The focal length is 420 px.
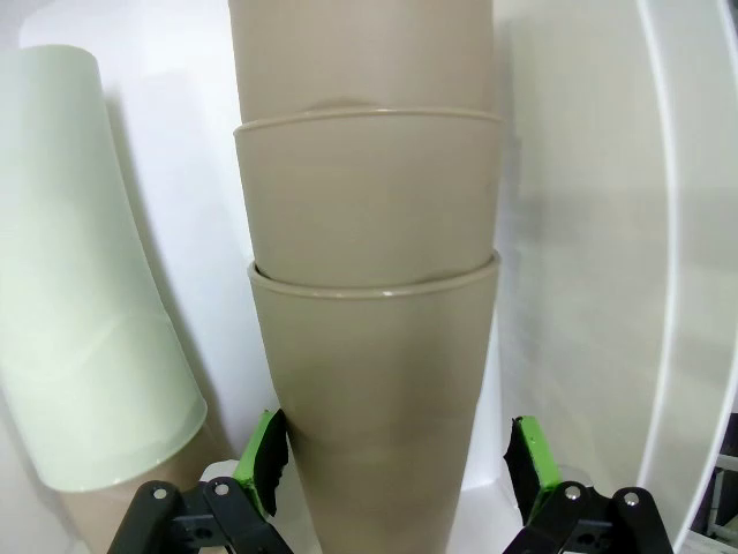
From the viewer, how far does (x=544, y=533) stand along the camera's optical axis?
7.4cm

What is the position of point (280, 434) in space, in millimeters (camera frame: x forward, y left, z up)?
(127, 28, -46)

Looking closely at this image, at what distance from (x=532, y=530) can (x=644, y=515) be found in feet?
0.091

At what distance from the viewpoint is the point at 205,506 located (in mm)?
85

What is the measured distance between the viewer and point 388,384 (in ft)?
0.364

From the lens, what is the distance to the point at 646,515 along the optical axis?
0.226 ft

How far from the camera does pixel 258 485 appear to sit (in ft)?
0.329

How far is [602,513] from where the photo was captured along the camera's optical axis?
78 millimetres

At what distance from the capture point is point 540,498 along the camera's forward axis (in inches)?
3.56

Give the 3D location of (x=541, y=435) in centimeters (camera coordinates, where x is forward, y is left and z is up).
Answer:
(11.1, -5.1, -4.3)

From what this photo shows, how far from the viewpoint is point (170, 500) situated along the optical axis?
8.0 centimetres

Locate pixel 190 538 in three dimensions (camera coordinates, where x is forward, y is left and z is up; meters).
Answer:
(0.082, 0.044, -0.060)

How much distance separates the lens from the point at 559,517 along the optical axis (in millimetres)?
77
